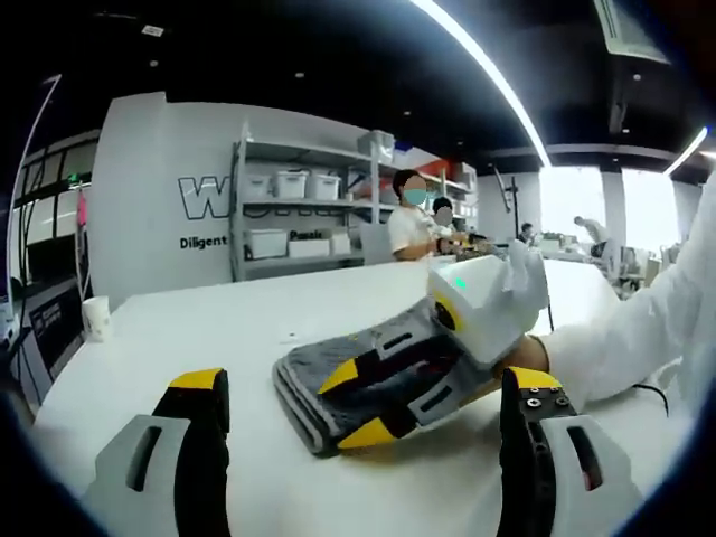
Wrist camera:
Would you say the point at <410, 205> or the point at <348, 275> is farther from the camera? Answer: My answer is the point at <410, 205>.
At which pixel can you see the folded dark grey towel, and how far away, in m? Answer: <314, 394>, 0.20 m
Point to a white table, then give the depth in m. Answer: <224, 326>, 0.42 m
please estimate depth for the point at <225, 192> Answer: The depth is 2.16 m.
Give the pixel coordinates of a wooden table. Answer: I don't see any wooden table in this image.
